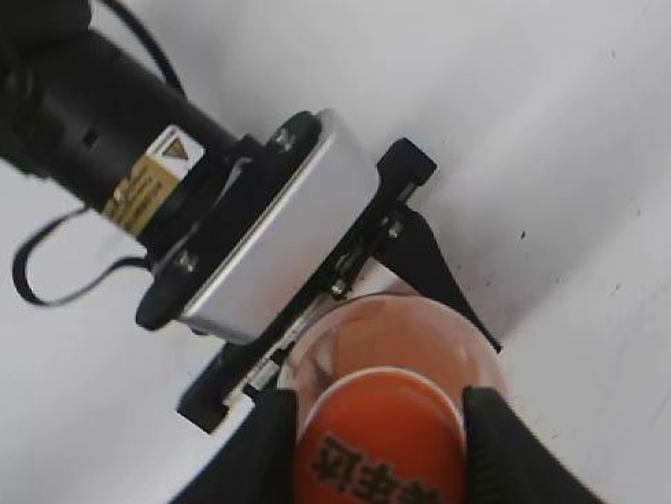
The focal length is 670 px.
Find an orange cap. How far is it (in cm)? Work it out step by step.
Pixel: (380, 449)
Edge pixels: (295, 468), (464, 468)
Size in pixels = 464 − 295 = 169 px
Real size ≈ 2.7 cm
Depth = focal length × real size / size in pixels = 670 × 2.7 / 169 = 10.7 cm
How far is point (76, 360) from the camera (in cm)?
35.9
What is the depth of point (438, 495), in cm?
10.8
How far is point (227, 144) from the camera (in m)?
0.247
